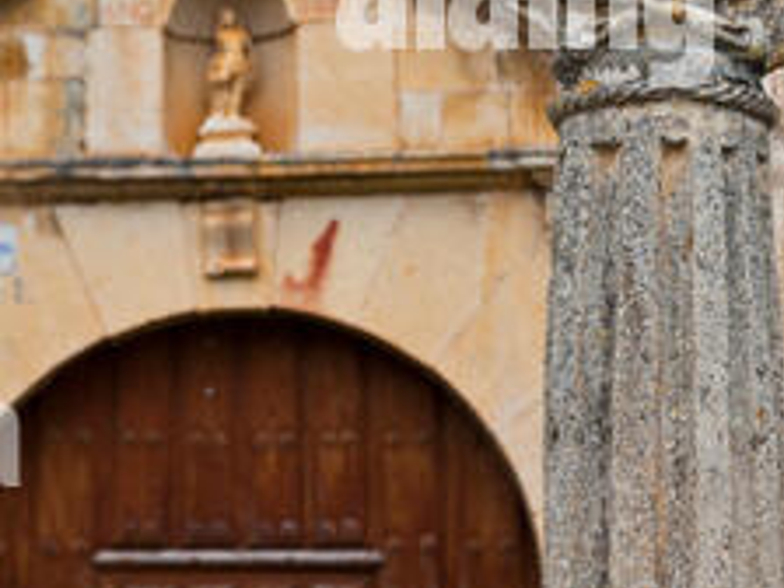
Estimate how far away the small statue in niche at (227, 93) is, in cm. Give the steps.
Edges: (230, 8), (226, 160)
Actual size ≈ 38.2 cm
Apparent size = sqrt((230 - 226)^2 + (160 - 8)^2) = 152 px
Focal length ≈ 2590 px
Depth = focal length * actual size / apparent size = 2590 * 38.2 / 152 = 650.9 cm
